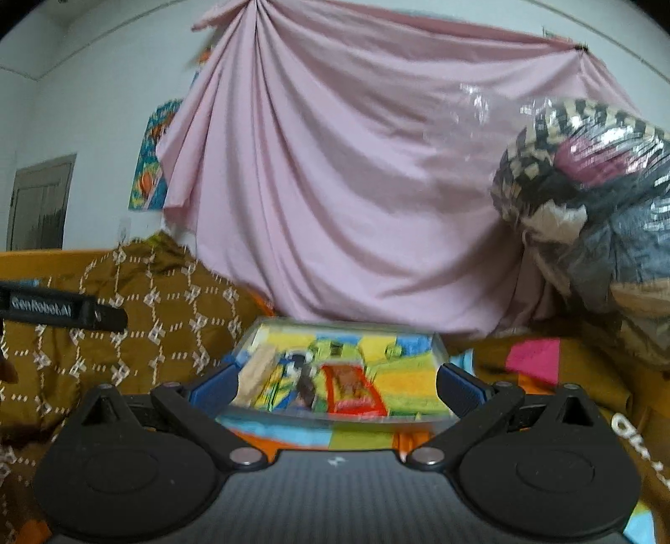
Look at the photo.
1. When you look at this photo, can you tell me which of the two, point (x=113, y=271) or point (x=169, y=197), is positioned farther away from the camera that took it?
point (x=169, y=197)
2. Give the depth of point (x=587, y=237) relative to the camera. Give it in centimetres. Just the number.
33.6
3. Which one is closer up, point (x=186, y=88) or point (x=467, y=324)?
point (x=467, y=324)
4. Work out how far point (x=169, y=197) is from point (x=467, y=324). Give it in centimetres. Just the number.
76.4
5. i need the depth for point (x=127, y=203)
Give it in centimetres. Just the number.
82.5
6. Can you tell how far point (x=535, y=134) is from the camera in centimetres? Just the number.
36.9
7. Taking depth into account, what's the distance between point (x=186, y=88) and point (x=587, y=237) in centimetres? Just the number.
110.0
